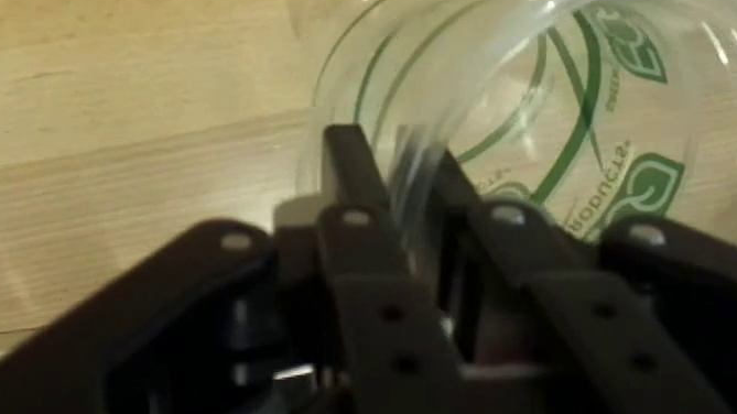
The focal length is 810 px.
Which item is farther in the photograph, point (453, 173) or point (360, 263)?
point (453, 173)

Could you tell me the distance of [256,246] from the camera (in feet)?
0.386

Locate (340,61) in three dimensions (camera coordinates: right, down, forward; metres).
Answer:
(-0.009, -0.049, 0.270)

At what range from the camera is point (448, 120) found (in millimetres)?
155

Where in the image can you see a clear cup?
(684,95)

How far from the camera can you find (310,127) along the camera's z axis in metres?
0.285

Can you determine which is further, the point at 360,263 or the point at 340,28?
the point at 340,28

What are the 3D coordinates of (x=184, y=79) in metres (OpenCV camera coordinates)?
(-0.064, -0.044, 0.274)

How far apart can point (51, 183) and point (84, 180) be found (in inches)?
0.48

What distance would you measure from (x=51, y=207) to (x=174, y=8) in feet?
0.290

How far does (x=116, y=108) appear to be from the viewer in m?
0.274

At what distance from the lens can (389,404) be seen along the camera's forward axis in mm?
81

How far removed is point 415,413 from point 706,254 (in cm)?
6.4

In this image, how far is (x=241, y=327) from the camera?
0.389ft

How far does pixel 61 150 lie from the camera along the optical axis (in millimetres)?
277

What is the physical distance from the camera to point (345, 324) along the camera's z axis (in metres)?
0.095

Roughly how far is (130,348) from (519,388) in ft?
0.148

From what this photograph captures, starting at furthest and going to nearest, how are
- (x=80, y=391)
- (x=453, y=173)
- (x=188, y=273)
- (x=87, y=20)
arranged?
(x=87, y=20) > (x=453, y=173) > (x=188, y=273) > (x=80, y=391)
